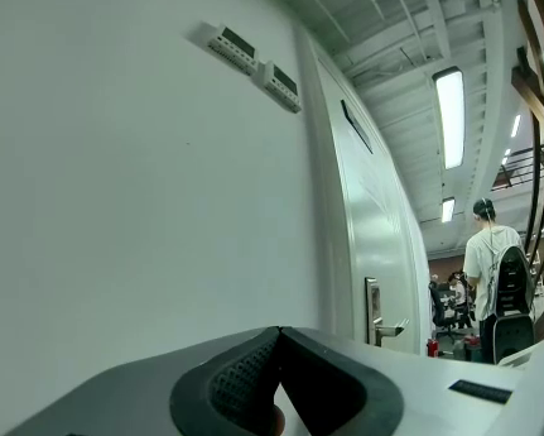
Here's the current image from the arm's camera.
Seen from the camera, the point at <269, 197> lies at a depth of 233 mm.
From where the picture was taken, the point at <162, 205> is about 139 mm away.
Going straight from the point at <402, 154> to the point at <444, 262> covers 4720 mm.
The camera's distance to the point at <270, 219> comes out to 224 mm.
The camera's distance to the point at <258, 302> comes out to 177 mm.
